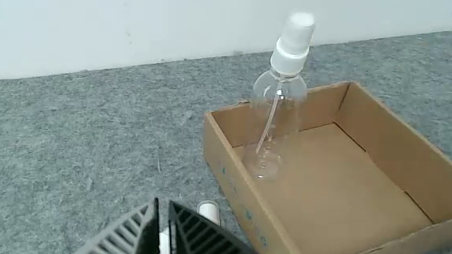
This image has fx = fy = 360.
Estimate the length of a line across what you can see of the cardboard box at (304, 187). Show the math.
True size ≈ 15.8 cm
Endpoints: (235, 215), (426, 139)
Apparent size = sqrt((426 - 235)^2 + (215 - 139)^2) = 206 px
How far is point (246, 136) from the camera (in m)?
0.31
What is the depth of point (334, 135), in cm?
35.5
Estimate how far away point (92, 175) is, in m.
0.31
